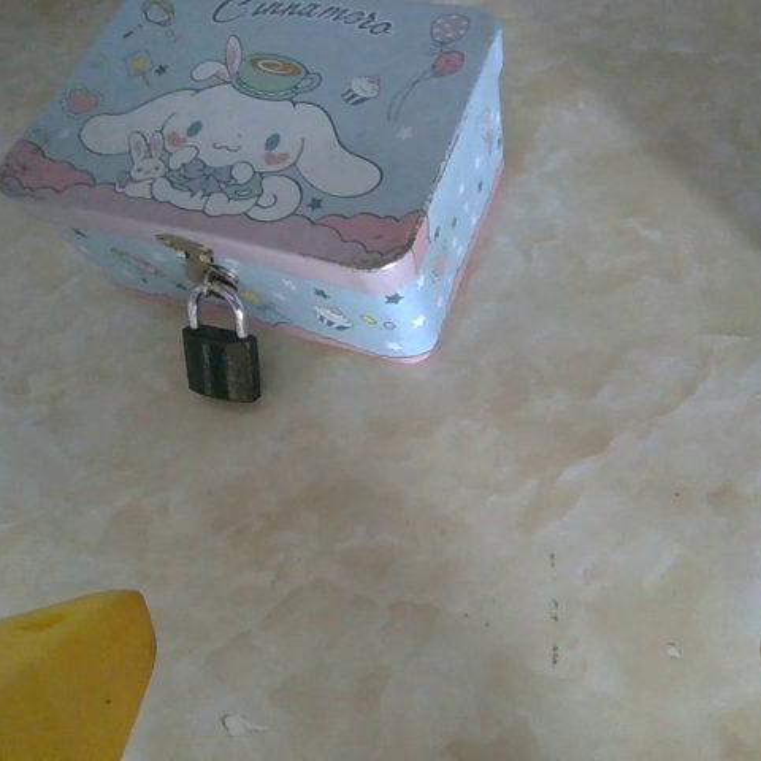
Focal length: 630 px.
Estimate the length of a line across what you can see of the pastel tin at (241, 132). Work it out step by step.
Real span ≈ 18.5 cm
Edges: (62, 84), (488, 199)
Span in pixels = √((488 − 62)² + (199 − 84)²) = 441 px
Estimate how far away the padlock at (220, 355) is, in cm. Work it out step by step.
Real span ≈ 5.0 cm
Edges: (214, 279), (225, 400)
Span in pixels = √((225 − 214)² + (400 − 279)²) = 121 px
Depth = focal length × real span / span in pixels = 630 × 5.0 / 121 = 26.0 cm
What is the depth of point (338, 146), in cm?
22.5
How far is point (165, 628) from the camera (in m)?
0.235
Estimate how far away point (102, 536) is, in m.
0.253
